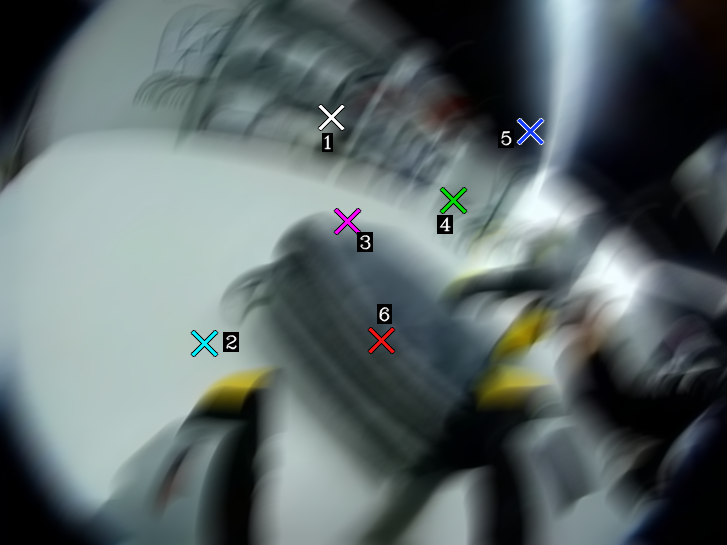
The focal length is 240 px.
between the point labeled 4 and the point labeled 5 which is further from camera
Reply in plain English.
The point labeled 4 is the more distant one.

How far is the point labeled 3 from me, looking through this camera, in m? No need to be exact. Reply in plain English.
About 0.4 m.

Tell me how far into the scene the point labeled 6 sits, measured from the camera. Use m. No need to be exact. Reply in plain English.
The point labeled 6 sits about 0.1 m away.

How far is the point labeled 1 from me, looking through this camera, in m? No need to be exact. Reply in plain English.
About 2.5 m from the camera.

